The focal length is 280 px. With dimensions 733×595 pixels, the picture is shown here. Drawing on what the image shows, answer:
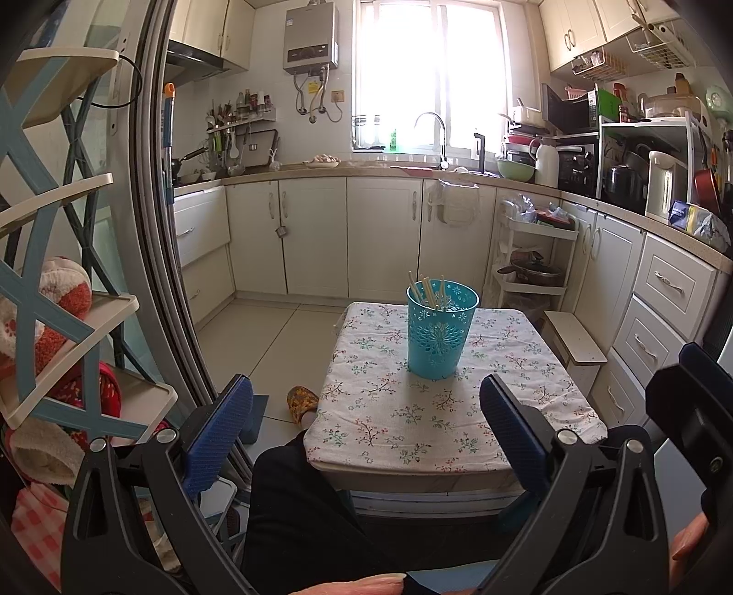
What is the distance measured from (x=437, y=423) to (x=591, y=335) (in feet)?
3.145

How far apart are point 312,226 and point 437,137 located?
105.8 centimetres

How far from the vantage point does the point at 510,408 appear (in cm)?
8.4

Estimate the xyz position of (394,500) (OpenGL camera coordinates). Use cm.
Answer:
(8.4, -57.1, -63.8)

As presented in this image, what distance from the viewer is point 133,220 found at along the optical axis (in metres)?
0.303

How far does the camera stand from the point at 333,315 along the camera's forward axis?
1.553 m

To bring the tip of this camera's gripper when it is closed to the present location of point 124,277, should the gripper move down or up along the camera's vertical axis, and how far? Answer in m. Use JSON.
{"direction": "up", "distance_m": 0.069}

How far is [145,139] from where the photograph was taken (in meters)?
0.279

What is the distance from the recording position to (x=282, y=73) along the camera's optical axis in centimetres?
144.4

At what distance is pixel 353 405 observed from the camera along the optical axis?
448 mm

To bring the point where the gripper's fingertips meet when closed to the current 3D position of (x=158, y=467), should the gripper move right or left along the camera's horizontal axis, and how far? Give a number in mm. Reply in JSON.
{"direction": "left", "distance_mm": 56}

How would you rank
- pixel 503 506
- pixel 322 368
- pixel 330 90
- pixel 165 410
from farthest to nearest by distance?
pixel 330 90
pixel 322 368
pixel 503 506
pixel 165 410

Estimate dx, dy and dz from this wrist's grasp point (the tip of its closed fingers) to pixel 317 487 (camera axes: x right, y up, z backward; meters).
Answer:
(-0.067, -0.237, -0.201)

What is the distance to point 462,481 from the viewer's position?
33.8 centimetres

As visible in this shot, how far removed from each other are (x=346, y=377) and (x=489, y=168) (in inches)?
66.31

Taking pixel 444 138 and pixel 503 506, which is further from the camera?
pixel 444 138

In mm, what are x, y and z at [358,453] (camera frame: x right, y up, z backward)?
(-9, -223, -357)

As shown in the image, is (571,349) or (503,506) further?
(571,349)

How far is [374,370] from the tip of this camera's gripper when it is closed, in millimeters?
419

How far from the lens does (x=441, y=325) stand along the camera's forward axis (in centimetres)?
44.6

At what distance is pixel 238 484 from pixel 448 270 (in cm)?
131.4

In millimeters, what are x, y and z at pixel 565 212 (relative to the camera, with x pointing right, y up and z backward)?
(913, 387, -1005)

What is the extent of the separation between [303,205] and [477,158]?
1169mm

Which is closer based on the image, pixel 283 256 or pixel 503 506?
pixel 503 506

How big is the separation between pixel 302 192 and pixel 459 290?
3.564 feet

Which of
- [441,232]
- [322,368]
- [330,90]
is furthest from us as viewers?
[330,90]

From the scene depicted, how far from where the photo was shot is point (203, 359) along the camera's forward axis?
0.495m
